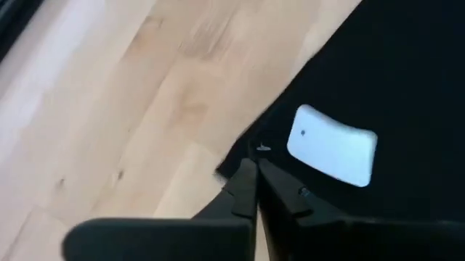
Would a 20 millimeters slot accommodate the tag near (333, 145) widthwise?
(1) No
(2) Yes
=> 1
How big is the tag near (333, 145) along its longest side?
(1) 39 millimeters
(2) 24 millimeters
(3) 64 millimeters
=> 3
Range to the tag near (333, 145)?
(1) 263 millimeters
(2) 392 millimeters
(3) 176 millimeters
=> 3
